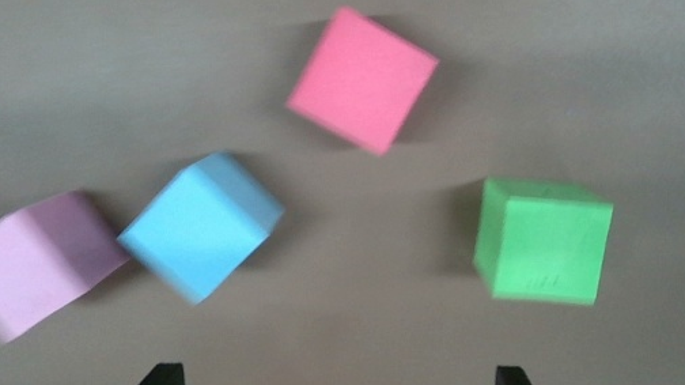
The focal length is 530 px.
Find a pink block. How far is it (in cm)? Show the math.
Location: (360, 85)
Edges: (334, 133), (389, 31)
Span in pixels = √((389 − 334)² + (133 − 31)²) = 116 px
Actual span ≈ 6.1 cm
Depth = focal length × actual span / span in pixels = 530 × 6.1 / 116 = 27.9 cm
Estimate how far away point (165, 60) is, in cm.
33.9
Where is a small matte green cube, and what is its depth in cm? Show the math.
Location: (541, 237)
Edges: (478, 235), (603, 249)
Span in pixels = √((603 − 478)² + (249 − 235)²) = 126 px
Actual span ≈ 7.7 cm
Depth = focal length × actual span / span in pixels = 530 × 7.7 / 126 = 32.4 cm
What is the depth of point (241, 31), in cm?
33.4
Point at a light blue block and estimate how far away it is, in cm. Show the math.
Location: (212, 216)
Edges: (164, 187), (240, 263)
Span in pixels = √((240 − 164)² + (263 − 187)²) = 107 px
Actual span ≈ 6.1 cm
Depth = focal length × actual span / span in pixels = 530 × 6.1 / 107 = 30.2 cm
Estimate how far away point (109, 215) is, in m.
0.365
